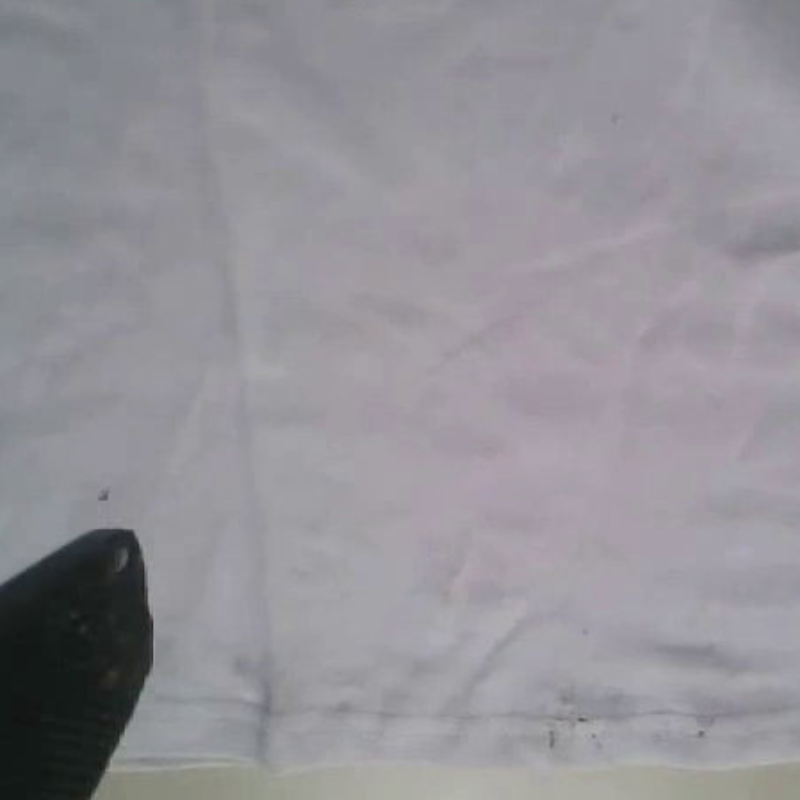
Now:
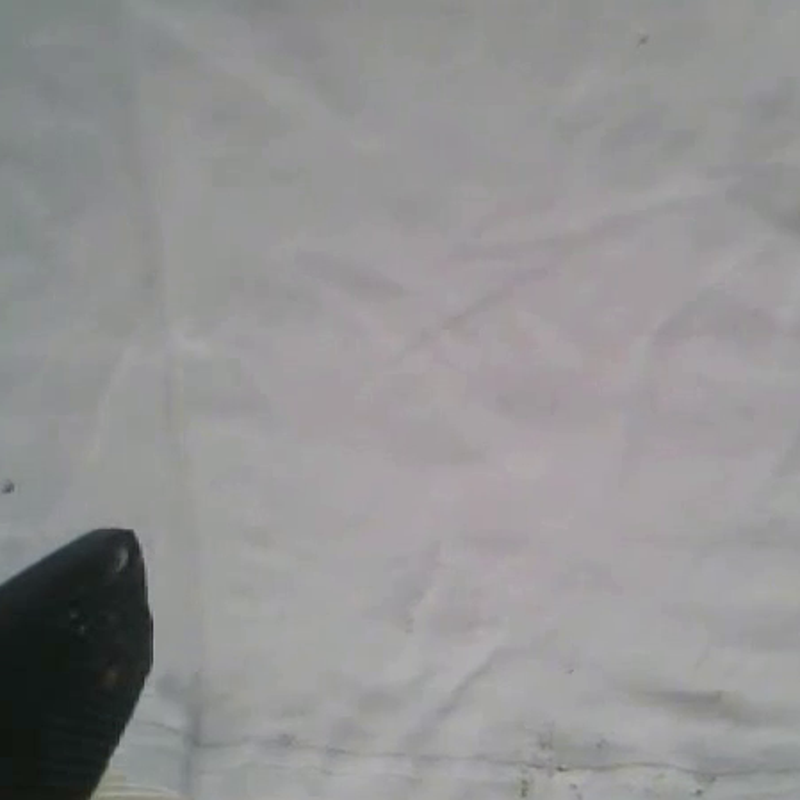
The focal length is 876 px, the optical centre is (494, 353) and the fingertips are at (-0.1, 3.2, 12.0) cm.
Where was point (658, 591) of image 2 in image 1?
[655, 558]
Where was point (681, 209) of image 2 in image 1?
[651, 243]
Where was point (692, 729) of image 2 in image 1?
[690, 678]
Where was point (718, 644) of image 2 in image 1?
[707, 601]
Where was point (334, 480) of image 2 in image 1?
[379, 476]
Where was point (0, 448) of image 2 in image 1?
[103, 460]
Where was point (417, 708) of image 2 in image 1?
[456, 673]
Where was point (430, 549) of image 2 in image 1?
[462, 531]
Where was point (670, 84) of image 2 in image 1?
[636, 149]
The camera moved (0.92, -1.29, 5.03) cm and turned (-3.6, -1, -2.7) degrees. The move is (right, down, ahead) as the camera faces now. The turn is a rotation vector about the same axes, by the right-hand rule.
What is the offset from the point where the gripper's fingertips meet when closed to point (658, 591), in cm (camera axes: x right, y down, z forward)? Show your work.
In image 1: (655, 558)
Lens distortion: small
Corrected for the turn = (655, 558) rotated by (3.6, 1, 2.7) degrees = (660, 509)
Disparity in y = 509 - 591 = -82 px
Pixels from centre = 509 - 353 = 156 px
Depth = (focal length · move down - pixels from centre · move ahead) / disparity = (876 · (-1.29) - 156 · 5.03) / (-82) = (-1130.04 - 784.68) / (-82) = -1914.72 / (-82) = 23.4 cm
Right of the camera = (x - centre x) · depth / focal length = (658 - 494) · 23.4 / 876 = 4.4 cm
Down from the camera = (y - centre y) · depth / focal length = (591 - 353) · 23.4 / 876 = 6.4 cm
From the fingertips = (right, down, depth) - fingertips = (4.4, 6.4, 23.4) - (-0.1, 3.2, 12.0) = (4.5, 3.2, 11.4) cm
Is that point where the fingertips would close? no
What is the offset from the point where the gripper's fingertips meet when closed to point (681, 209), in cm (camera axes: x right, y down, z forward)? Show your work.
In image 1: (651, 243)
Lens distortion: small, but the point shifts too little to triangulate reliably
Depth by eye ≈ 20.3 cm
Right of the camera = (x - centre x) · depth / focal length = (681 - 494) · 20.3 / 876 = 4.3 cm
Down from the camera = (y - centre y) · depth / focal length = (209 - 353) · 20.3 / 876 = -3.3 cm
From the fingertips = (right, down, depth) - fingertips = (4.3, -3.3, 20.3) - (-0.1, 3.2, 12.0) = (4.4, -6.5, 8.3) cm
Is that point where the fingertips would close? no
